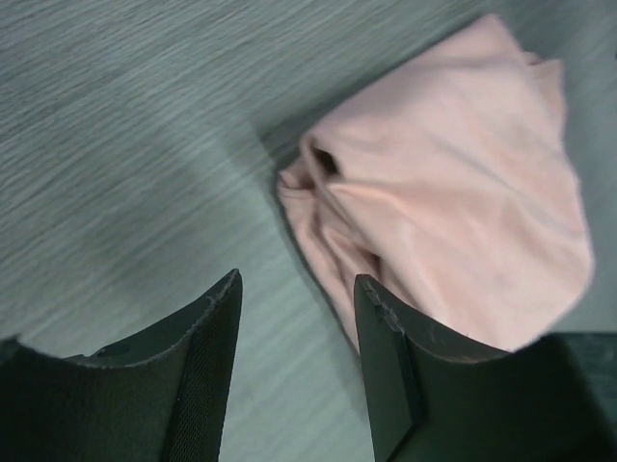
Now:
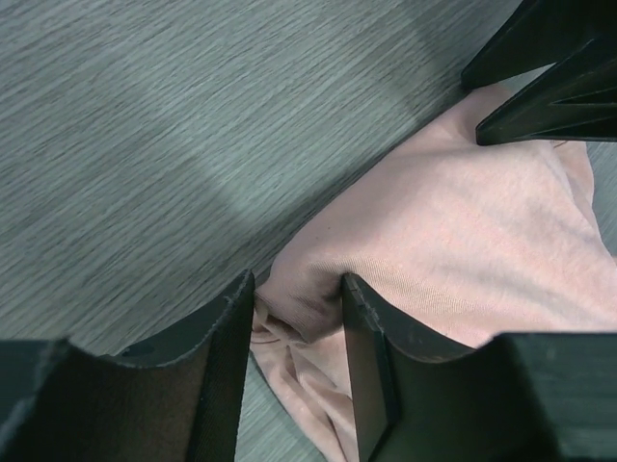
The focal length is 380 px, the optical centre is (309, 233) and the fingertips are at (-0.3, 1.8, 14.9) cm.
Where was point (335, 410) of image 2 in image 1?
[352, 262]
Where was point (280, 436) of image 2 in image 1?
[296, 290]
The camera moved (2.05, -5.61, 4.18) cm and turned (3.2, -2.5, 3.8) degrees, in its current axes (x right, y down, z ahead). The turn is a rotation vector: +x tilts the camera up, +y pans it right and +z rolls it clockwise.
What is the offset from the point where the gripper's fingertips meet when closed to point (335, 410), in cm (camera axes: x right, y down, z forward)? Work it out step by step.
Same point in image 1: (352, 262)
Lens distortion: small
Without the rotation = (352, 262) rotated by (-3.2, 2.5, -3.8) degrees = (372, 280)
Disparity in y = 280 − 410 = -130 px
Pixels from centre = 280 − 233 = 47 px
Depth = (focal length × move down − pixels from centre × move ahead) / disparity = (380 × (-5.61) − 47 × 4.18) / (-130) = (-2131.8 − 196.46) / (-130) = -2328.26 / (-130) = 17.9 cm
Right of the camera = (x − centre x) × depth / focal length = (335 − 309) × 17.9 / 380 = 1.2 cm
Down from the camera = (y − centre y) × depth / focal length = (410 − 233) × 17.9 / 380 = 8.3 cm
Offset = (right, down, depth) − fingertips = (1.2, 8.3, 17.9) − (-0.3, 1.8, 14.9) = (1.5, 6.5, 3.0) cm
Between the fingers? no
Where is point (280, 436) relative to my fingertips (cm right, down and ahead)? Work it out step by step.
Same point in image 1: (296, 290)
Lens distortion: small
Without the rotation = (296, 290) rotated by (-3.2, 2.5, -3.8) degrees = (317, 312)
Disparity in y = 312 − 436 = -124 px
Pixels from centre = 312 − 233 = 79 px
Depth = (focal length × move down − pixels from centre × move ahead) / disparity = (380 × (-5.61) − 79 × 4.18) / (-124) = (-2131.8 − 330.22) / (-124) = -2462.02 / (-124) = 19.9 cm
Right of the camera = (x − centre x) × depth / focal length = (280 − 309) × 19.9 / 380 = -1.5 cm
Down from the camera = (y − centre y) × depth / focal length = (436 − 233) × 19.9 / 380 = 10.6 cm
Offset = (right, down, depth) − fingertips = (-1.5, 10.6, 19.9) − (-0.3, 1.8, 14.9) = (-1.2, 8.8, 5.0) cm
Between the fingers? no
